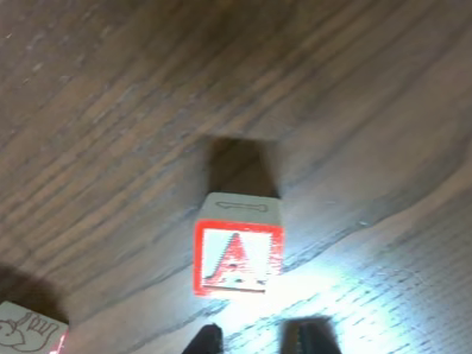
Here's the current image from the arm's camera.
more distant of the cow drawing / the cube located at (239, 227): cow drawing
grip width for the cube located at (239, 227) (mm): 29
